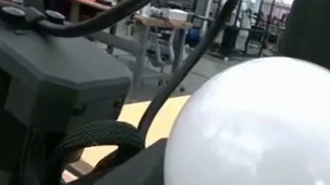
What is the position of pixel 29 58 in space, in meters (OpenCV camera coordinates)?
(-0.063, -0.016, 0.184)

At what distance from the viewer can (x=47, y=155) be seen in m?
0.195

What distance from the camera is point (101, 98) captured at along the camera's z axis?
192 millimetres

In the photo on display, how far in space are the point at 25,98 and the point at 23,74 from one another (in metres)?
0.011

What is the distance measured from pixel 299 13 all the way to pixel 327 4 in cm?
11.6

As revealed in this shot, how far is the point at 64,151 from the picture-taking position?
0.631 ft

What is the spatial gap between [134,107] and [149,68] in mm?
2617

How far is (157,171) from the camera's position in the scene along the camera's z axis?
0.086 m

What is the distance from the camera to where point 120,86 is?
0.648 ft

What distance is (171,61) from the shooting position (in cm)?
400.5

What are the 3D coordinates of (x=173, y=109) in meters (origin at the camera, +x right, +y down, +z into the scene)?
(0.038, 0.063, 1.328)

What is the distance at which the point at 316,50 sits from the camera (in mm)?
1248

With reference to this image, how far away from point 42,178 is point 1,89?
0.049 m

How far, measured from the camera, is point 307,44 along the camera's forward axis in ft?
4.184
